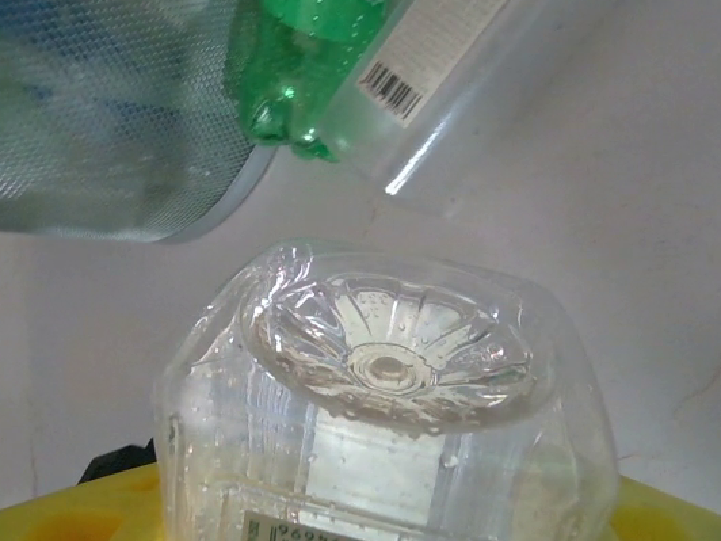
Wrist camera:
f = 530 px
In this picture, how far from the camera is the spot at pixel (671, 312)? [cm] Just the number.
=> 20.2
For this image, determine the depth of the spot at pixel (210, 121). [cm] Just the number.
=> 27.3
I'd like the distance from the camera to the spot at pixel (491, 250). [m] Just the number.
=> 0.242
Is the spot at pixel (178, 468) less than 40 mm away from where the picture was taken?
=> no
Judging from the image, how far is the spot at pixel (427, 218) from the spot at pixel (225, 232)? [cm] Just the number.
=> 13.9
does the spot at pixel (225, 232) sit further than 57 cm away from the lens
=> no
